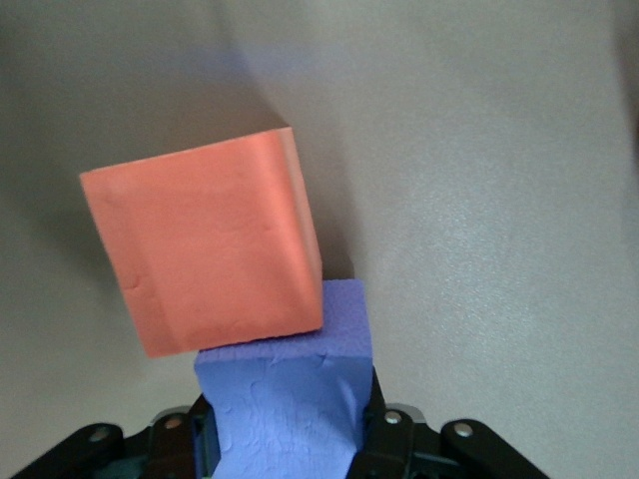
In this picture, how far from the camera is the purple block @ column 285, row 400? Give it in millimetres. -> 114 mm or so.
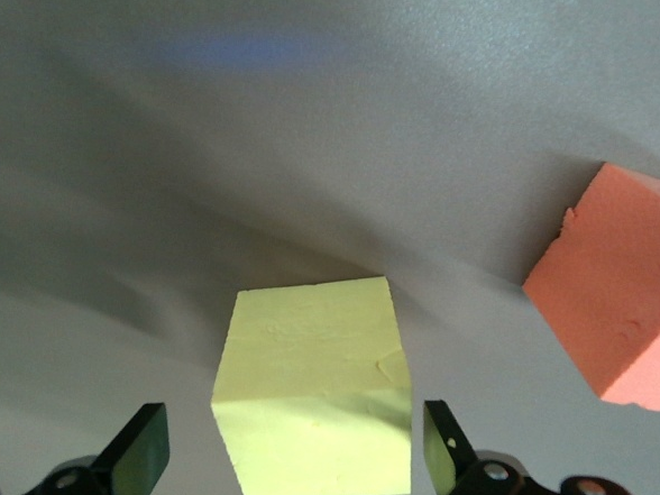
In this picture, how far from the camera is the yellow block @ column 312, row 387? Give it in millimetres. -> 128 mm or so.
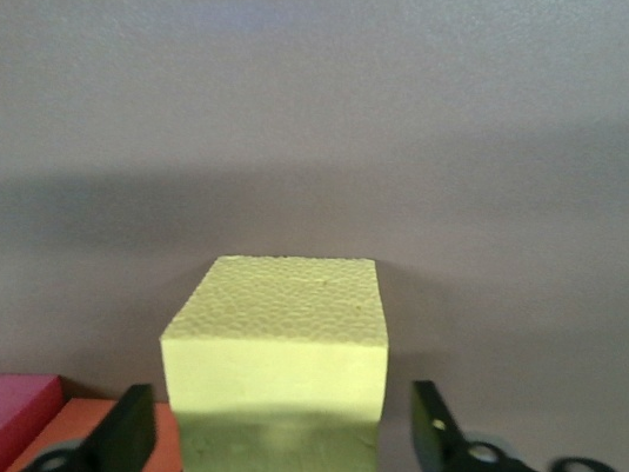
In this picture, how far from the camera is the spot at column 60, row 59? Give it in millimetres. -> 153 mm or so.
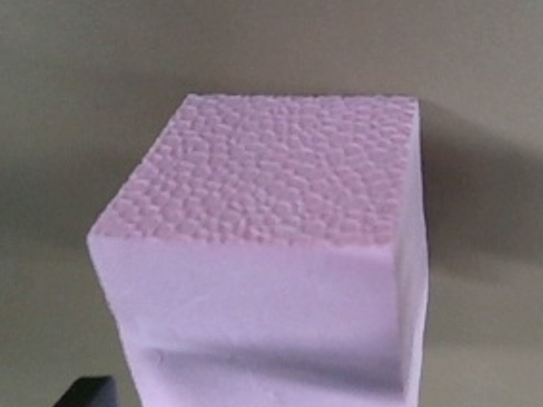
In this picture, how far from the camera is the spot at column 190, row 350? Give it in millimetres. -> 148 mm or so.
